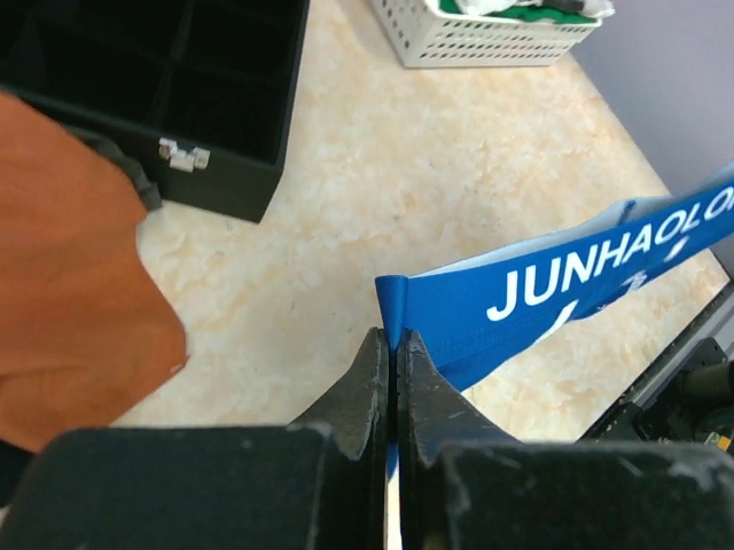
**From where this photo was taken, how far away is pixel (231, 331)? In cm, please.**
36.7 cm.

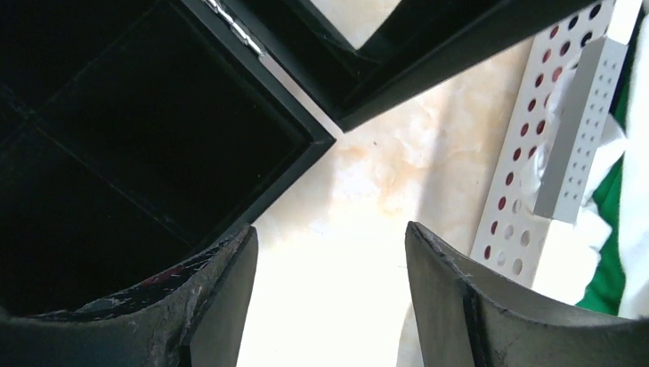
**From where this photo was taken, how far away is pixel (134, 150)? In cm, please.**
15.7 cm.

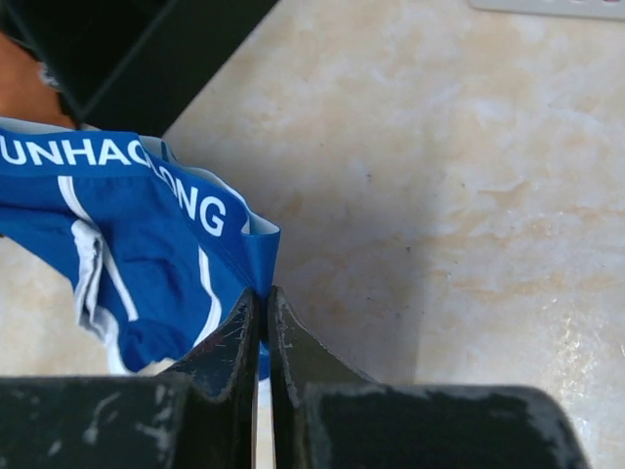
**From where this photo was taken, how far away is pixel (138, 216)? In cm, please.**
27.9 cm.

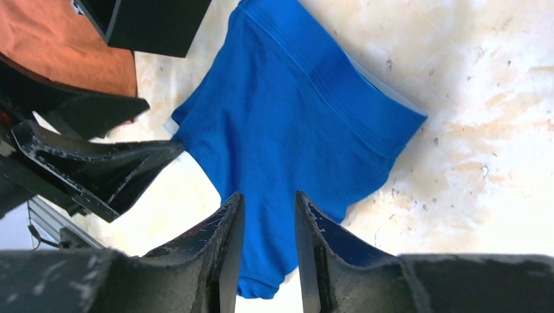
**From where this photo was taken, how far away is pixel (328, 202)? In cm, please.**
20.9 cm.

